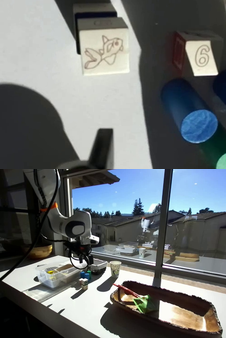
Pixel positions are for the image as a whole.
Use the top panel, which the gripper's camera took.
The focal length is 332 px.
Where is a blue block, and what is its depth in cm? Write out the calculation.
Pixel: (199, 126)
Edge pixels: (174, 122), (202, 99)
Apparent size = sqrt((202 - 174)**2 + (122 - 99)**2) = 36 px
Real size ~ 2.7 cm
Depth = focal length * real size / apparent size = 332 * 2.7 / 36 = 24.9 cm
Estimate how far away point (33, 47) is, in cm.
25.4
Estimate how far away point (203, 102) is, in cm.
25.5
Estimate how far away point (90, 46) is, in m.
0.201
